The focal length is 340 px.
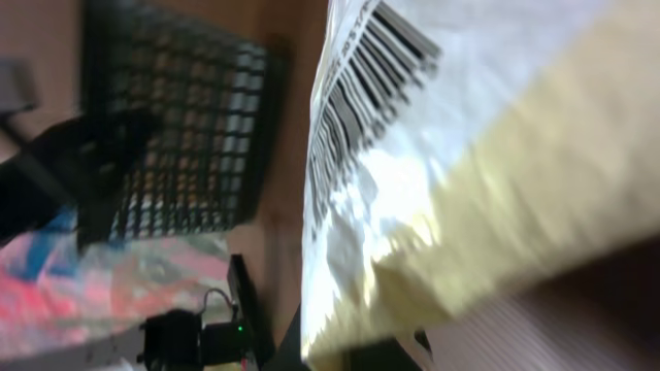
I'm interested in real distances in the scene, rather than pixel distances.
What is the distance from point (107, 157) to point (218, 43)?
0.888 feet

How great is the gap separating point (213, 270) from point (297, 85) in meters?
0.88

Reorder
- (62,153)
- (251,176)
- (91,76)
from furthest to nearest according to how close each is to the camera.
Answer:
(251,176) → (91,76) → (62,153)

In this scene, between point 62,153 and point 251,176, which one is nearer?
point 62,153

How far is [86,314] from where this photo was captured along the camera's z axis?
107.5cm

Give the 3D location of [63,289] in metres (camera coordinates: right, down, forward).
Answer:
(-0.806, 0.322, 1.012)

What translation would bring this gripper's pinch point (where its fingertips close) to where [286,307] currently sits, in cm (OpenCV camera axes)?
(-5.7, 14.0, 37.7)

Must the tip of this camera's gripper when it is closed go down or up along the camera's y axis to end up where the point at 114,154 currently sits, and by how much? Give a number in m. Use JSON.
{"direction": "up", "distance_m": 0.060}

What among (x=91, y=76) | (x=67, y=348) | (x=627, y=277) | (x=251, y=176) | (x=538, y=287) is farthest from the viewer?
(x=251, y=176)

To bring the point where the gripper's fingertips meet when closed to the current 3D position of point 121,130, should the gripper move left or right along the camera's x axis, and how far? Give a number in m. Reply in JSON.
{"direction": "left", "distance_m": 0.175}

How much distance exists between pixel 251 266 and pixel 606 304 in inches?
22.24

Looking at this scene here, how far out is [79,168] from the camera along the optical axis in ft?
0.90

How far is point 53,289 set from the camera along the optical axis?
100.0 cm

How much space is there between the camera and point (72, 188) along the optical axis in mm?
280

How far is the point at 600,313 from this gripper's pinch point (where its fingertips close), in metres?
0.14

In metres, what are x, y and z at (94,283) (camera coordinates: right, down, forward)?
(-0.731, 0.315, 1.042)

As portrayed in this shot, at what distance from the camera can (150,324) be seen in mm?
488

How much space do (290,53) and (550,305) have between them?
0.51 meters

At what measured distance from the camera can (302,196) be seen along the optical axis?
459 millimetres

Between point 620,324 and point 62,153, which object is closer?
point 620,324

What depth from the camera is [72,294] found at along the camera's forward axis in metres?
1.03

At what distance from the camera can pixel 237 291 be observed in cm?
61.8

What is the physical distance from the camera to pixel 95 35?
400 millimetres

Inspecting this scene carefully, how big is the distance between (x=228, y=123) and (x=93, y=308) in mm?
955

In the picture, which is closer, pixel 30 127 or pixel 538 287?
pixel 538 287

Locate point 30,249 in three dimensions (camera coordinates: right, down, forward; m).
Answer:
(-0.826, 0.184, 0.923)

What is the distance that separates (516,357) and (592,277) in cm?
6.2
